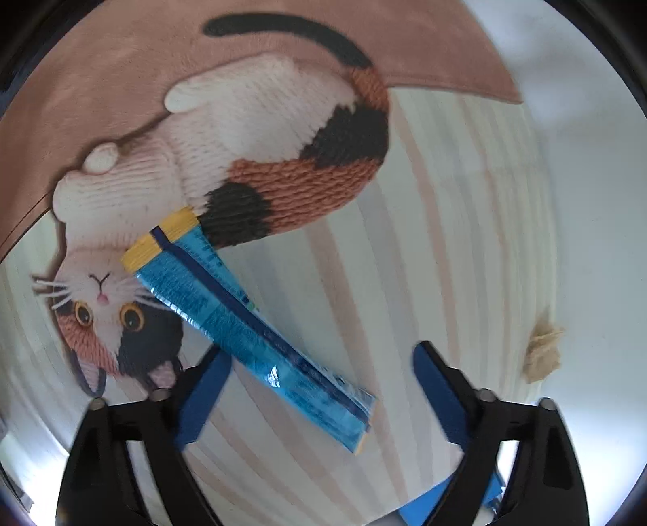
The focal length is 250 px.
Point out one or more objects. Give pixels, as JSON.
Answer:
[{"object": "tan scrap", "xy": [542, 356]}]

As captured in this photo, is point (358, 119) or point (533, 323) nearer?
point (358, 119)

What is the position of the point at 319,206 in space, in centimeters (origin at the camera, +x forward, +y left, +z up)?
(15.0, 0.1, 4.1)

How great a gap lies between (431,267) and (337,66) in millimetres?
172

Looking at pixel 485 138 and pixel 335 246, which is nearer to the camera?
pixel 335 246

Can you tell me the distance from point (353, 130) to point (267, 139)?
0.192 ft

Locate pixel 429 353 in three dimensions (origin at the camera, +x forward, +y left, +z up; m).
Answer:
(0.098, -0.047, -0.035)

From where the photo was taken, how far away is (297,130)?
138 millimetres

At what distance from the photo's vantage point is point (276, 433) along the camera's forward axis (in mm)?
166

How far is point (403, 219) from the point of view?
0.168 meters

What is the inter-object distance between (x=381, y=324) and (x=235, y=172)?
0.464ft

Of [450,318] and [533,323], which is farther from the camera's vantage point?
[533,323]

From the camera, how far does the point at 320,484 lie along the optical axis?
19.2cm

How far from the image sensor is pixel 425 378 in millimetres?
97

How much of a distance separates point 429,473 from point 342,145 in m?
0.406

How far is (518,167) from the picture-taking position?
0.664 ft

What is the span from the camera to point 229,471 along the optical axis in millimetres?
162

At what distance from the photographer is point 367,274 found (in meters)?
0.166
